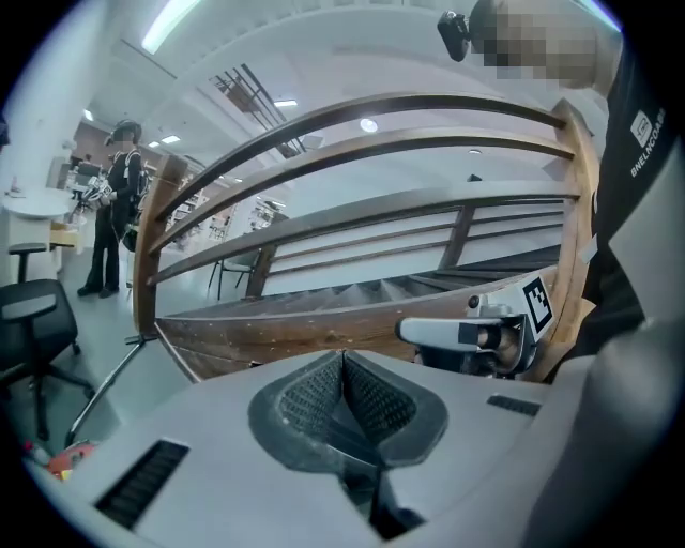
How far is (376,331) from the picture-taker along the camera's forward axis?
0.479 m

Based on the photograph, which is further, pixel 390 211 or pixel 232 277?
pixel 232 277

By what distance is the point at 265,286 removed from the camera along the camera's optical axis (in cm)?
216.9

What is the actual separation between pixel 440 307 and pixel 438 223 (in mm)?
1743

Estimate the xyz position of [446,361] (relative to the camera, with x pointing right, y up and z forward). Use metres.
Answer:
(0.115, -0.101, 0.148)

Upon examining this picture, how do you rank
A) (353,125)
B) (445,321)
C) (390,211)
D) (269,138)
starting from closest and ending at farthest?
(445,321), (390,211), (269,138), (353,125)

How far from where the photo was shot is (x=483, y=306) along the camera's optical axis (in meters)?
0.169

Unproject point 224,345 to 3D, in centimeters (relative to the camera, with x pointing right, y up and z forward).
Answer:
(-56.1, -35.4, 62.8)

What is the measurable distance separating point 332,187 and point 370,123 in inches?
134.60

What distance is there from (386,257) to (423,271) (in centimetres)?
45.4

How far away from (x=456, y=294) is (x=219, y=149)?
4535 millimetres

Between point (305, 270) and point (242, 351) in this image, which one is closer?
point (242, 351)

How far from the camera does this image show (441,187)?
0.350 meters

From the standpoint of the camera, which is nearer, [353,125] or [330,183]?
[330,183]

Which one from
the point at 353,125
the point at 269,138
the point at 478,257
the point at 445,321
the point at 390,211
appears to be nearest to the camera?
the point at 445,321

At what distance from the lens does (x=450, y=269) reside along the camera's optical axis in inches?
63.22

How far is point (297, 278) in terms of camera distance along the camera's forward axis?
6.763 feet

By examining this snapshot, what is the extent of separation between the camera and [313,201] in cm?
213.2

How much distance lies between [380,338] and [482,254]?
2072mm

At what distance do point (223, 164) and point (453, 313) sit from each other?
1036 millimetres

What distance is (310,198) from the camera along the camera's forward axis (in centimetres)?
214.3

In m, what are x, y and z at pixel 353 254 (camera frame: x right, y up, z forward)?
(0.133, 0.198, 1.955)

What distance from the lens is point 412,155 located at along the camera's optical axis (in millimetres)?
1929
